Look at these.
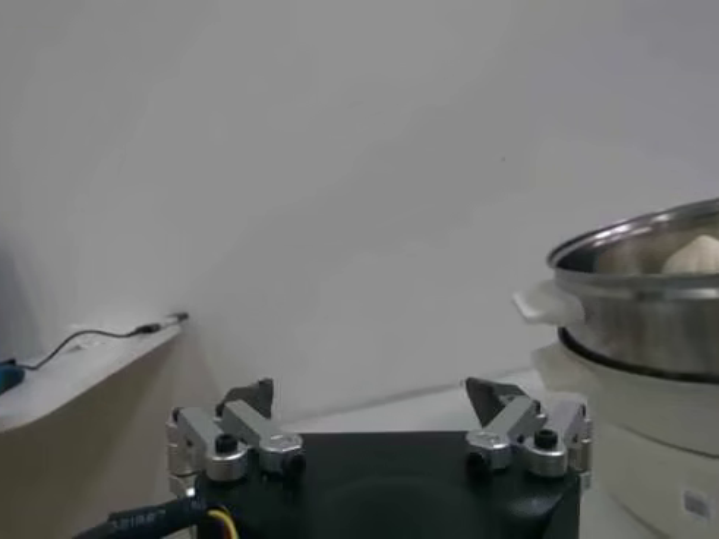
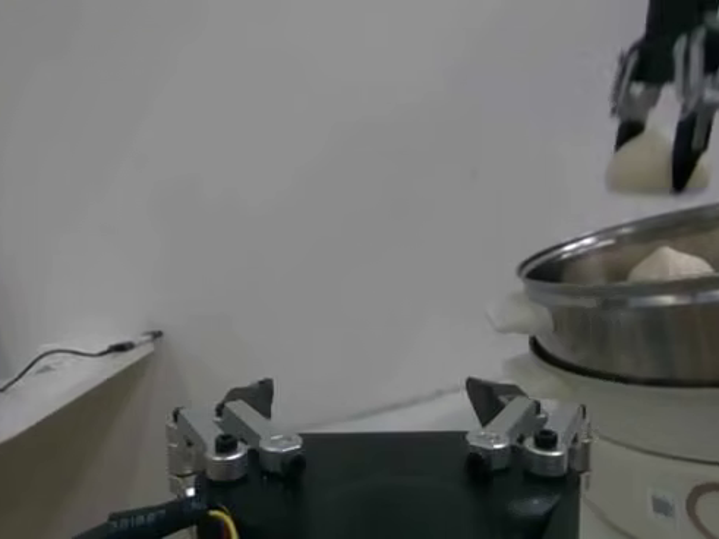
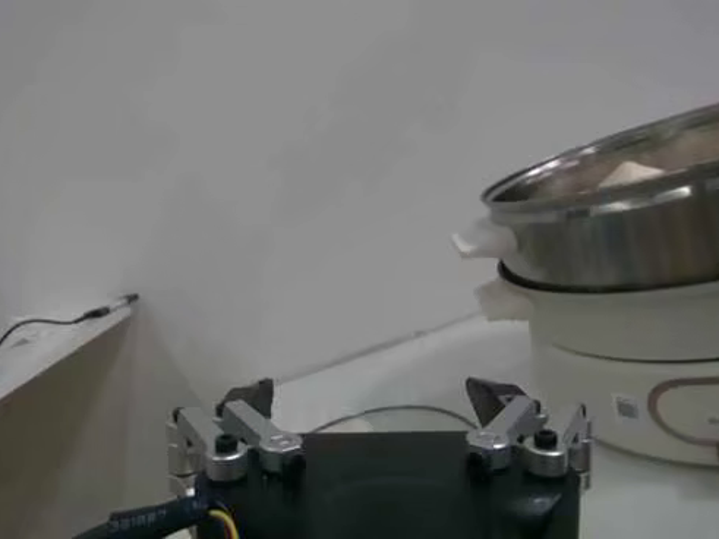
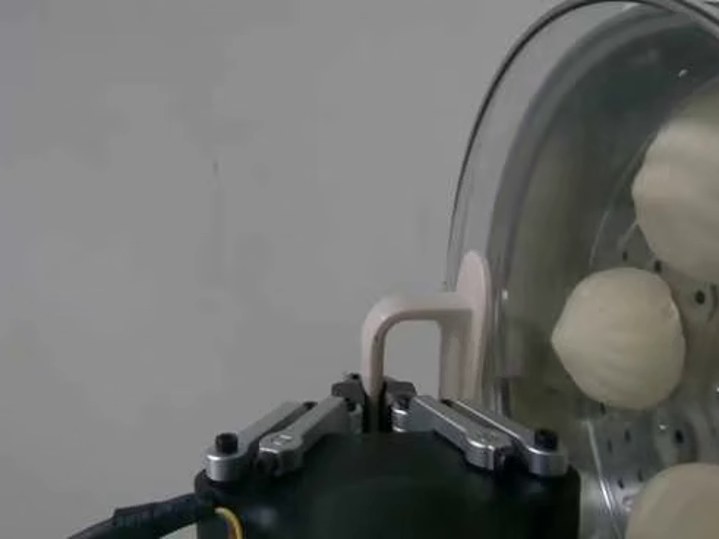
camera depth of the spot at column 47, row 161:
52 cm.
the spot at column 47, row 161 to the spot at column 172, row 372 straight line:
27 cm.
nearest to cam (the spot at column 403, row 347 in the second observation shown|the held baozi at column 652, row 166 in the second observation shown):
The held baozi at column 652, row 166 in the second observation shown.
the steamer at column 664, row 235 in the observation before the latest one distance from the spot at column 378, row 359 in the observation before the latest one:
50 cm.
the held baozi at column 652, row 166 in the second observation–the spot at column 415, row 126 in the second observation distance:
38 cm.
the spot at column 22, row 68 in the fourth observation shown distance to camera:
51 cm.
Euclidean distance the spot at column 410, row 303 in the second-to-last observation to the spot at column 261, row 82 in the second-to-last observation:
40 cm.
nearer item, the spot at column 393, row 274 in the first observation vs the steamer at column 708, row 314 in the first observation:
The steamer at column 708, row 314 in the first observation.
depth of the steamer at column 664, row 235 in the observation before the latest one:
29 cm.
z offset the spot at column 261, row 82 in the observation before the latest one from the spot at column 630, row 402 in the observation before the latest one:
36 cm.
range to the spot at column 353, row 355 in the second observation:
77 cm.
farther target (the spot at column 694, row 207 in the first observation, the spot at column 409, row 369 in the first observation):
The spot at column 409, row 369 in the first observation.
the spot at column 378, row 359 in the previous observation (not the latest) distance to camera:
74 cm.
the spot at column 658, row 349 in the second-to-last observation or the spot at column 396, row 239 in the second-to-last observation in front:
The spot at column 658, row 349 in the second-to-last observation.
